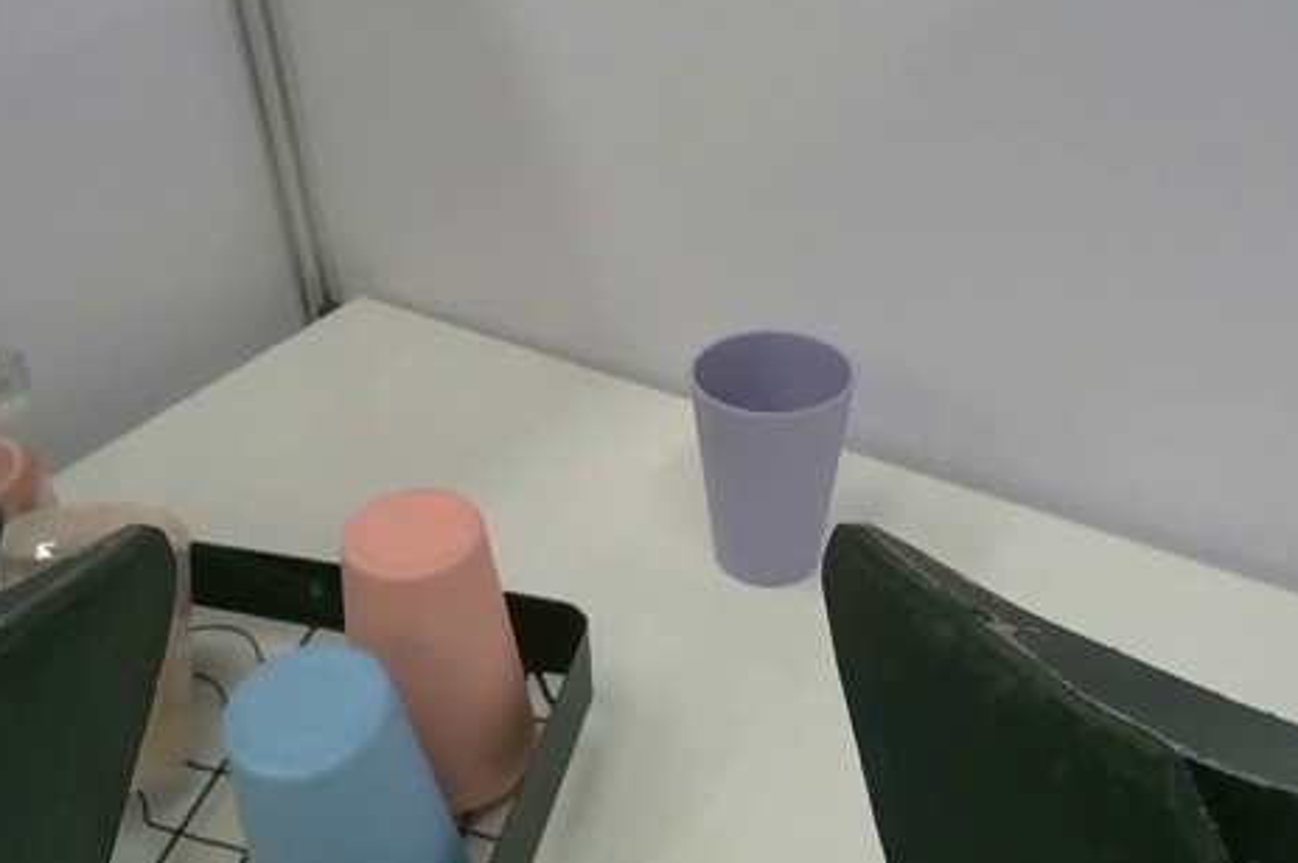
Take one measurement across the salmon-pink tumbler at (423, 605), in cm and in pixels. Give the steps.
Physical span ~ 14.7 cm
Edge pixels: (395, 493), (474, 808)
Span in the image = sqrt((474 - 395)**2 + (808 - 493)**2) = 325 px
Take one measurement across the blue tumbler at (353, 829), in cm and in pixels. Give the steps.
Physical span ~ 7.2 cm
Edge pixels: (251, 856), (444, 807)
Span in the image = sqrt((444 - 251)**2 + (856 - 807)**2) = 199 px
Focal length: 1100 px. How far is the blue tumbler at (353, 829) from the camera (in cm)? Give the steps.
Distance from the camera = focal length * physical span / span in the image = 1100 * 7.2 / 199 = 39.8 cm
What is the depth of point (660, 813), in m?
0.514
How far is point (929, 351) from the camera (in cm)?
68.0
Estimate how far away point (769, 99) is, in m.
0.667
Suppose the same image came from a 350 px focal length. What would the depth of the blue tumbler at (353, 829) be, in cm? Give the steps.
Distance from the camera = focal length * physical span / span in the image = 350 * 7.2 / 199 = 12.7 cm
